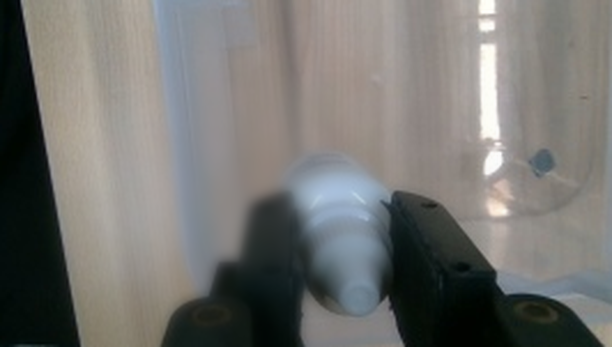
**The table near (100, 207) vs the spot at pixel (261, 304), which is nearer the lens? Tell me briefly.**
The spot at pixel (261, 304).

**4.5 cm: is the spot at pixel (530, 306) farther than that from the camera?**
yes

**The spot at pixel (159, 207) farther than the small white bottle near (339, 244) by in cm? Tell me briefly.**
Close to 15 cm.

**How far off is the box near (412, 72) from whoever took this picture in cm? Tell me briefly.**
Roughly 24 cm.

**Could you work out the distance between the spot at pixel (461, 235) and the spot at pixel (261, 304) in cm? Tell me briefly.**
Close to 4 cm.

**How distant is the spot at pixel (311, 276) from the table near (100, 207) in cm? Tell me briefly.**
Best guess: 18 cm.

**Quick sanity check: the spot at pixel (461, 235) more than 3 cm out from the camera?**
yes

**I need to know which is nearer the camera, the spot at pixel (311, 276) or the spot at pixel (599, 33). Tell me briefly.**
Looks like the spot at pixel (311, 276).

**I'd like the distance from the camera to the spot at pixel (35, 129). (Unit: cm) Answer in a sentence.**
I'd say 29 cm.

